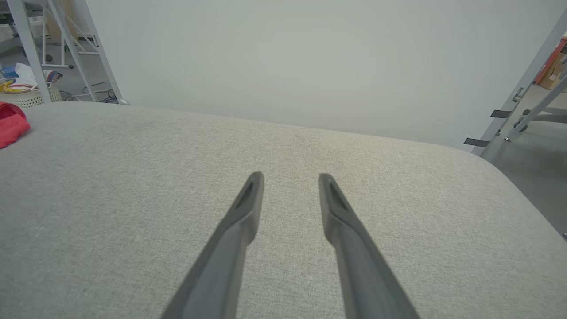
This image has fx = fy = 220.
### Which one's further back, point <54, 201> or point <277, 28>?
Point <277, 28>

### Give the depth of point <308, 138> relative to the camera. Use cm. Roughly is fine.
~41 centimetres

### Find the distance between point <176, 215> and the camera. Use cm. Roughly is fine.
~25 centimetres

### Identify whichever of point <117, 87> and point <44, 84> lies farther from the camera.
Point <44, 84>

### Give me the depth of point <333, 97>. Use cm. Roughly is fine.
~61 centimetres

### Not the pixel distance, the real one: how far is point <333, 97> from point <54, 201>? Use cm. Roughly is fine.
~60 centimetres

